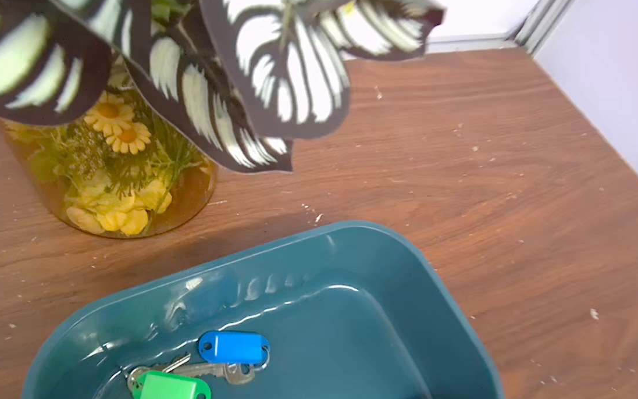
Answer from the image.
Judging from the image, how far is the surface at (230, 152) from the surface at (283, 226)? Round it.
=> 20 centimeters
Depth of the surface at (283, 226) from the viewer? Round it.
=> 34 centimeters
distance camera the surface at (93, 374)
Round it.
=> 22 centimeters
I'm trying to figure out how much farther back the surface at (403, 139) is than the surface at (340, 69). Any idea? Round it.
=> 32 centimeters
Is the surface at (363, 7) less than 21 centimeters out from the lens? (Y/N)
=> Y
